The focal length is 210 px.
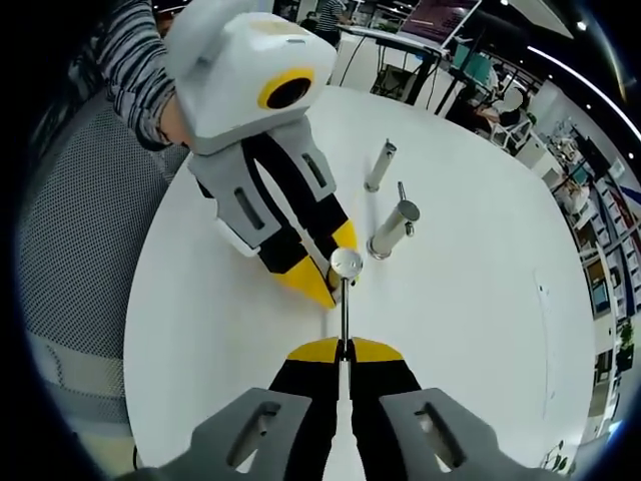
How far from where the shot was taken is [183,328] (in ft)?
0.442

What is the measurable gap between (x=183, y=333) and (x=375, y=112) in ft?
1.496

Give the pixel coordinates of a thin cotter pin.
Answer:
(343, 306)

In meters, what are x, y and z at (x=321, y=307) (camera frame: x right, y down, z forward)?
(-0.010, 0.051, 0.169)

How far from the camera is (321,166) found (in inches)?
5.46

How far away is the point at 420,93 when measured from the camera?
4.925 feet

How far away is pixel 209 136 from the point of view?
0.249 feet

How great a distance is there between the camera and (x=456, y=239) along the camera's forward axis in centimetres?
23.7

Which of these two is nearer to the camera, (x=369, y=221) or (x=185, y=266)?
(x=185, y=266)

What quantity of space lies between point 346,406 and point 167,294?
7.07 inches

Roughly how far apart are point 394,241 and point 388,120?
0.987 feet

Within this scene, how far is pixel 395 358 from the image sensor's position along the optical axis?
0.269ft

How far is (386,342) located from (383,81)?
2.596 metres

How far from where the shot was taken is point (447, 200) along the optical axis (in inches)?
10.58

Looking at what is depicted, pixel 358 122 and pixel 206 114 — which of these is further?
pixel 358 122

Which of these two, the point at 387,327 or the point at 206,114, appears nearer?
the point at 206,114

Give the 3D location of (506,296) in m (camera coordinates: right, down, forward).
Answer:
(0.238, 0.071, 0.214)

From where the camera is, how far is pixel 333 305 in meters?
0.144
